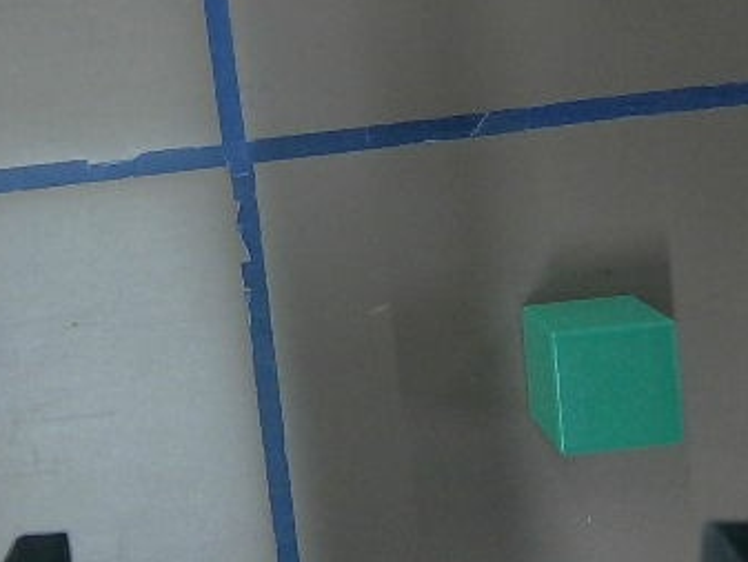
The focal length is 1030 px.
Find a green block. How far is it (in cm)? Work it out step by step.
Pixel: (600, 356)
Opposite edges: (596, 298), (611, 449)
Size in pixels = sqrt((611 - 596)**2 + (449 - 298)**2) = 152 px
Actual size ~ 6.1 cm
Depth = focal length * actual size / size in pixels = 1030 * 6.1 / 152 = 41.3 cm
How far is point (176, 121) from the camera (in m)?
0.430
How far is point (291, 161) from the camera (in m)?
0.434
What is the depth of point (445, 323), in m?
0.443
